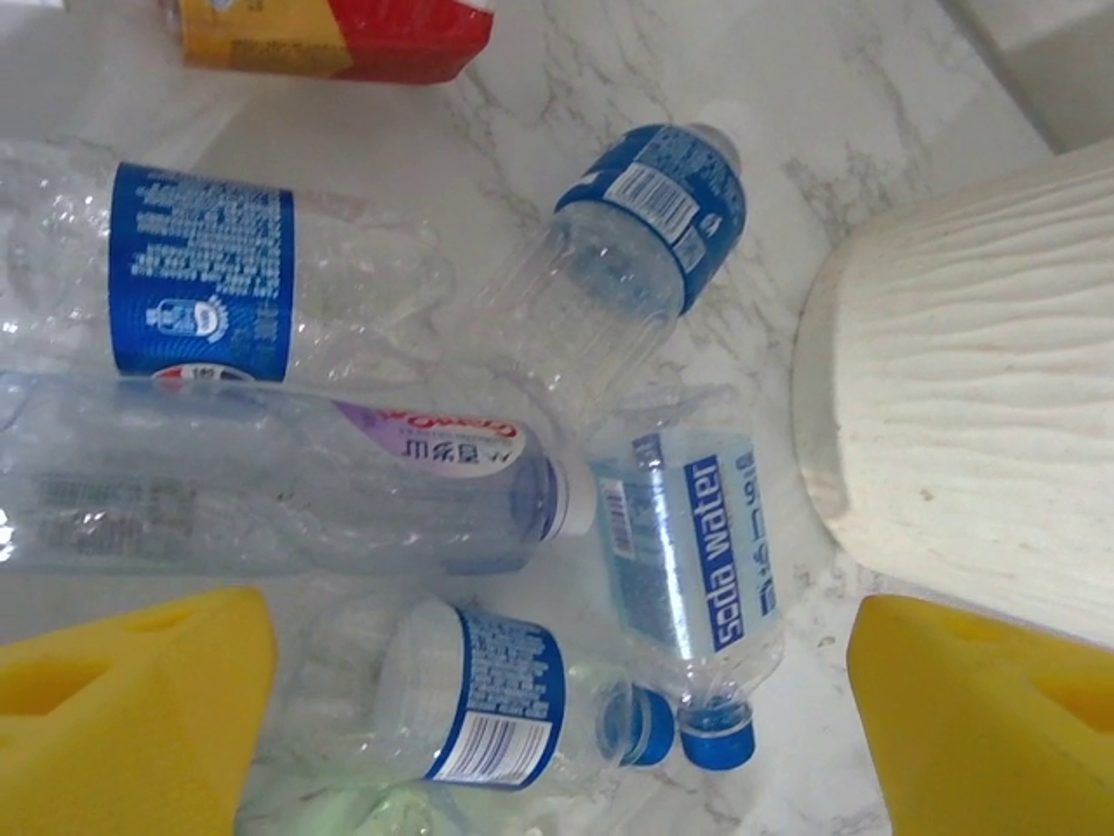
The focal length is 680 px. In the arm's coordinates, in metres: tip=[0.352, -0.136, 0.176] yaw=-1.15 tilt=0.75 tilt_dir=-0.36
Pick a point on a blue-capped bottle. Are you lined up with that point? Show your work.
Blue-capped bottle: at (488, 697)
Going straight down, the gripper lands at: (337, 511)
Gap right in the picture ~ 0.043 m
Gap up in the picture ~ -0.059 m
Picture right, in the arm's axes = (cos(yaw), sin(yaw)) = (cos(-1.15), sin(-1.15)) = (0.408, -0.913)
Picture up, in the arm's axes = (-sin(yaw), cos(yaw)) = (0.913, 0.408)
Move = gap right * picture right + gap up * picture up = 0.043 * (0.408, -0.913) + (-0.059) * (0.913, 0.408) = (-0.036, -0.063) m
Goal = tip + move = (0.352, -0.136) + (-0.036, -0.063) = (0.316, -0.199) m
Length of the move = sqrt((-0.036)**2 + (-0.063)**2) = 0.073 m
Lined up (within 0.02 m)? 0.073 >= 0.02, so no
